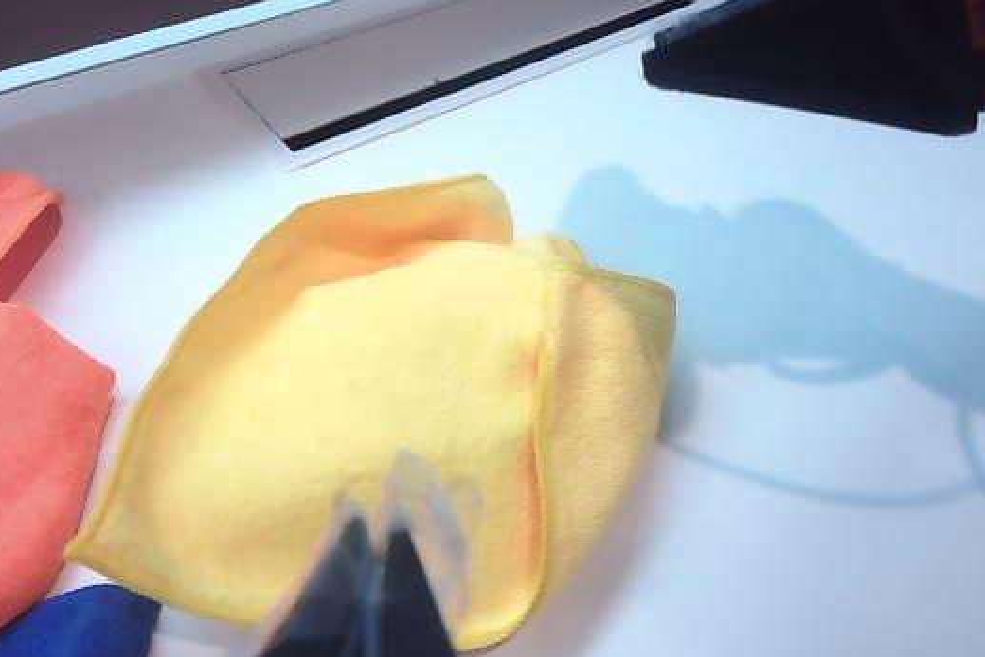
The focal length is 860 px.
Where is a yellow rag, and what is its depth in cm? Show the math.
Position in the image: (389, 324)
Edge pixels: (191, 318), (589, 542)
Span in the image = √((589 - 191)² + (542 - 318)²) = 457 px
Physical span ≈ 17.1 cm
Depth = focal length × physical span / span in the image = 860 × 17.1 / 457 = 32.2 cm
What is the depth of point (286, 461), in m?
0.304
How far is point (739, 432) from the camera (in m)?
0.402
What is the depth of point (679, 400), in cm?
41.1
